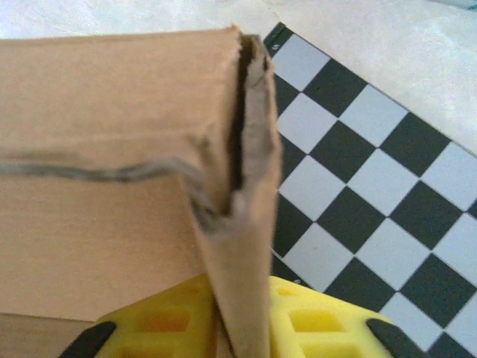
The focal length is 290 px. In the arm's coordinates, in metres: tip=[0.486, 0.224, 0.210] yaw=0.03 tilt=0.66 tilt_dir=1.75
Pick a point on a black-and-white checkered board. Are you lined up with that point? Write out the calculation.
Black-and-white checkered board: at (376, 225)
Going straight down, the gripper lands at: (260, 257)
Gap right in the image ≈ 0.092 m
Gap up in the image ≈ 0.024 m
Image right, in the arm's axes = (cos(yaw), sin(yaw)) = (cos(0.03), sin(0.03)) = (1.000, 0.030)
Image up, in the arm's axes = (-sin(yaw), cos(yaw)) = (-0.030, 1.000)
Move = gap right × image right + gap up × image up = 0.092 × (1.000, 0.030) + 0.024 × (-0.030, 1.000) = (0.091, 0.027) m
Goal = tip + move = (0.486, 0.224) + (0.091, 0.027) = (0.577, 0.251) m
Distance to move = √(0.091² + 0.027²) = 0.095 m
Lined up (within 0.02 m)? 0.095 ≥ 0.02, so no
